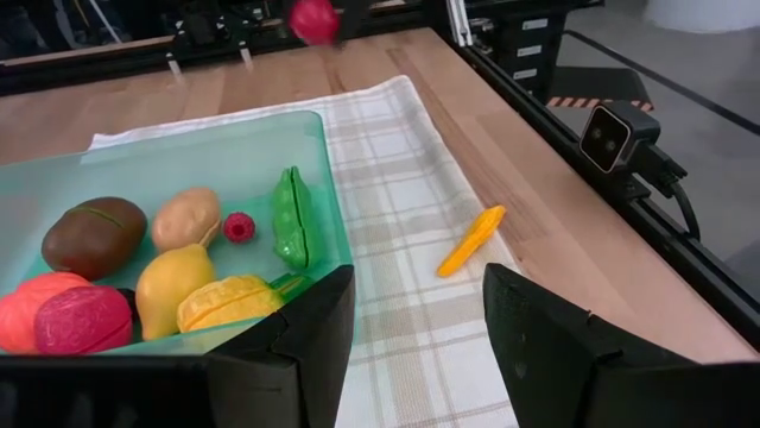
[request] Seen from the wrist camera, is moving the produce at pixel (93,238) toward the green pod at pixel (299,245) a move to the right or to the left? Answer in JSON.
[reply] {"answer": "right"}
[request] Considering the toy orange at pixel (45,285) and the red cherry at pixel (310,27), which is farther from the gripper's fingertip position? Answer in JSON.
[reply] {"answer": "toy orange"}
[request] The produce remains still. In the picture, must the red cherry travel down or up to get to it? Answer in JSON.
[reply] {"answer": "down"}
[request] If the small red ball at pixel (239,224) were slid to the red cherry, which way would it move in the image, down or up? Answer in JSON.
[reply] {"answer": "up"}
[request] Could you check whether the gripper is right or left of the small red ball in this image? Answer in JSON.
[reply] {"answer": "right"}
